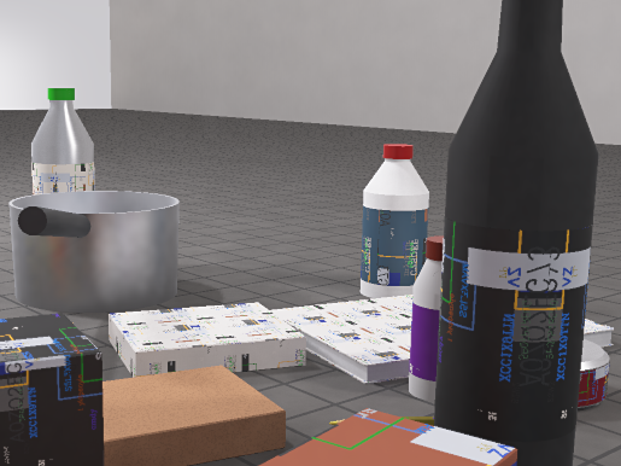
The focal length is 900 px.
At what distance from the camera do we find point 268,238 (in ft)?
4.135

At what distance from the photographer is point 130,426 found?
512mm

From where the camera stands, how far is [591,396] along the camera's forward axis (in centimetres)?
62.7

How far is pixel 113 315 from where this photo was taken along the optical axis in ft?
2.456

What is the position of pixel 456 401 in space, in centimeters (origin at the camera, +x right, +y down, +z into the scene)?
(7.7, 8.9, 48.3)

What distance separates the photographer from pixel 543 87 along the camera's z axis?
0.454 m

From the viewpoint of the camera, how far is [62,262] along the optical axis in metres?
0.837

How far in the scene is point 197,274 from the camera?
1022 mm

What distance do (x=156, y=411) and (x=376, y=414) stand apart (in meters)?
0.186

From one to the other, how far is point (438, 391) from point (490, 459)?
0.471ft

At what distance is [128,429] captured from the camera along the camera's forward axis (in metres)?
0.508

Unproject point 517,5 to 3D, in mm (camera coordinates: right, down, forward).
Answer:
(103, -113, 459)

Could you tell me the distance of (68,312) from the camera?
0.846 m

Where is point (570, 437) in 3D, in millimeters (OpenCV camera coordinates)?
(138, 109, 486)

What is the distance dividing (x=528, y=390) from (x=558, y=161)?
117 millimetres
